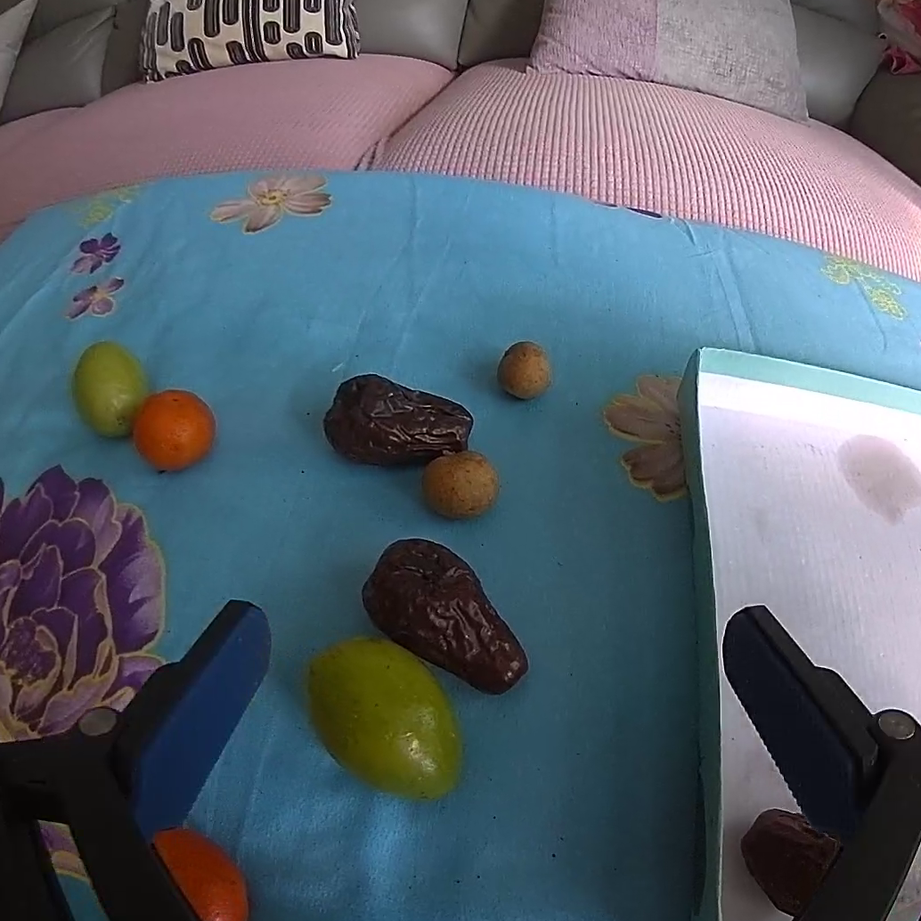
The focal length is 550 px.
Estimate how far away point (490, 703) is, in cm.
15.4
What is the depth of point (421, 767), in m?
0.123
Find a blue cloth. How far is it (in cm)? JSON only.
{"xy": [544, 812], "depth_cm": 13.3}
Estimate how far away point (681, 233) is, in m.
0.332
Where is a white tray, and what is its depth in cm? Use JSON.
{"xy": [920, 539], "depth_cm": 19.2}
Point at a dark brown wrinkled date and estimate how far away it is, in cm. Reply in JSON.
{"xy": [426, 599], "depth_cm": 14.9}
